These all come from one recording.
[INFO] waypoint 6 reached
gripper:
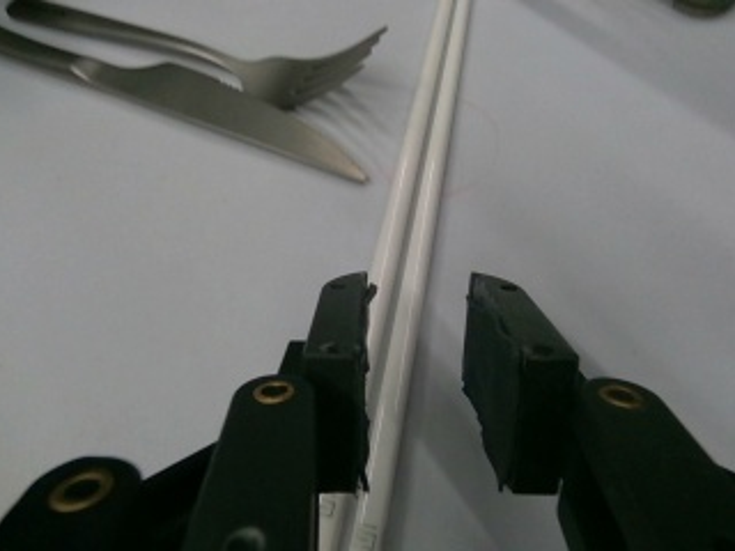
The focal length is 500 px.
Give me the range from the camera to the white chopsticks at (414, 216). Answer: ~14.7 cm
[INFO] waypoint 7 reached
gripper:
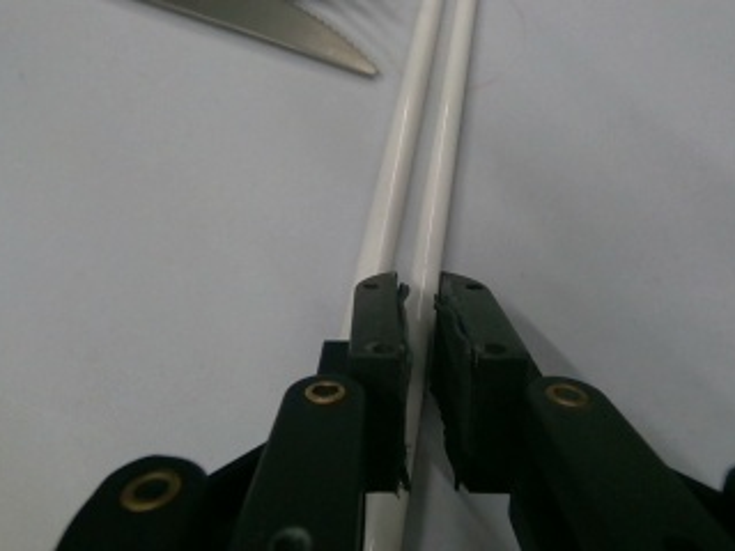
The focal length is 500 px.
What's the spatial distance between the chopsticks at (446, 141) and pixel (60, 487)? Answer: ~12.2 cm
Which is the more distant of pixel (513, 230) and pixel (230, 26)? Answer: pixel (230, 26)
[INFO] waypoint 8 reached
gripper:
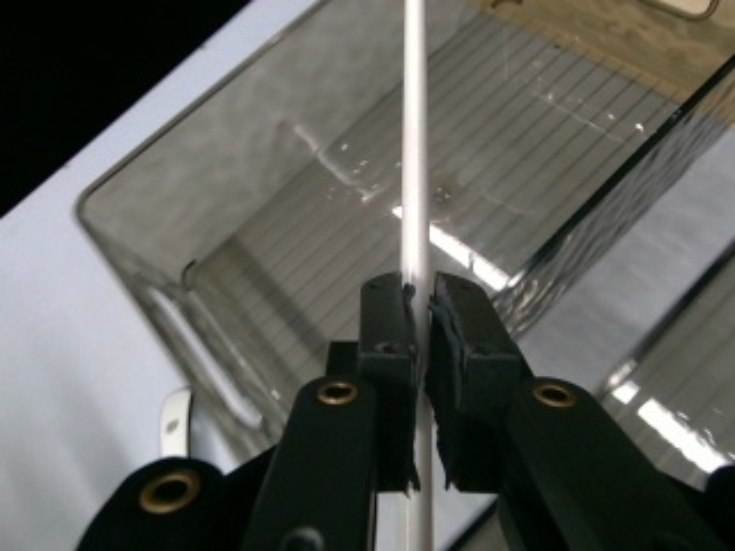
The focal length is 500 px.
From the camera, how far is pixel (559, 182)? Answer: ~24.0 cm
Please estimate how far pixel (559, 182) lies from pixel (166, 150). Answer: ~18.2 cm
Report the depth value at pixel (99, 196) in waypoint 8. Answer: ~21.0 cm
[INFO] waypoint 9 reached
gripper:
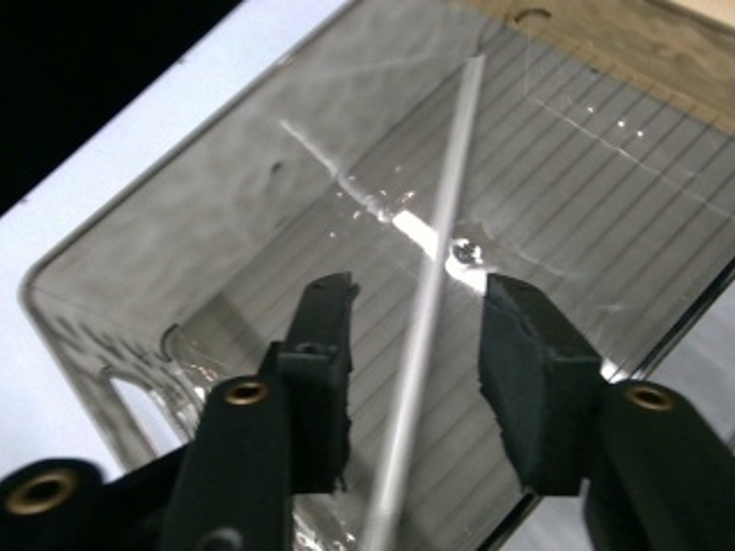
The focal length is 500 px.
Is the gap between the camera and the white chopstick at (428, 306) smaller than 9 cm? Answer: no
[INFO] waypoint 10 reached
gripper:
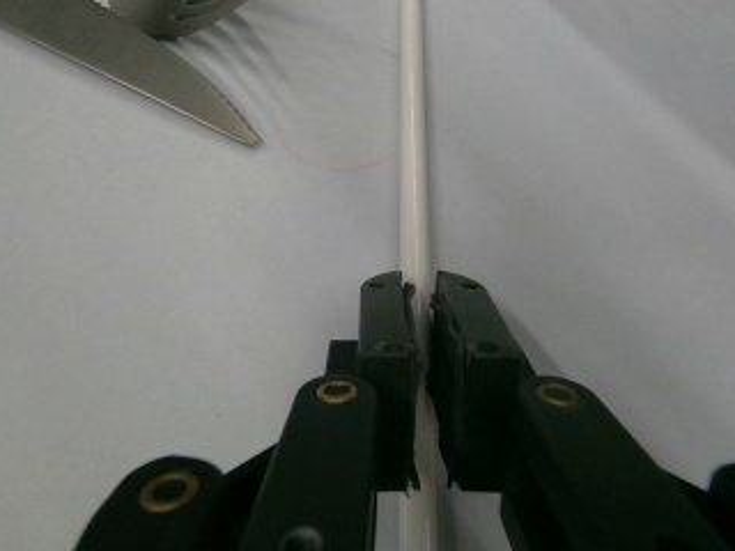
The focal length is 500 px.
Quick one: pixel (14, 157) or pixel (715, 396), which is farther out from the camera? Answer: pixel (14, 157)
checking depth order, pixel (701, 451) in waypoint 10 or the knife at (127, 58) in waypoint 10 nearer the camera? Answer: pixel (701, 451) in waypoint 10
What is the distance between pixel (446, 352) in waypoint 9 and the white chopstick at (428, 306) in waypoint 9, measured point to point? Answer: ~2.1 cm
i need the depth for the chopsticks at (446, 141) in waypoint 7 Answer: ~12.7 cm
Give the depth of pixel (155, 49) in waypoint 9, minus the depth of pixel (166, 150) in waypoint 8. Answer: 10.0 cm
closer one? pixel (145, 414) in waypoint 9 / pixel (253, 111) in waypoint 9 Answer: pixel (253, 111) in waypoint 9
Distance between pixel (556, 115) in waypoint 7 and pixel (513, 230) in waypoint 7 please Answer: ~3.4 cm
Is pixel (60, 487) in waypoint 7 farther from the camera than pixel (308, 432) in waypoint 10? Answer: yes
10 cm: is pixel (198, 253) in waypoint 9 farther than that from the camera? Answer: yes
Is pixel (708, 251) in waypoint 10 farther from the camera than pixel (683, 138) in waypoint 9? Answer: no
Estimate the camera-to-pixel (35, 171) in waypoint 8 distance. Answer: ~35.8 cm
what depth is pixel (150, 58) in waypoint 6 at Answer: ~19.4 cm
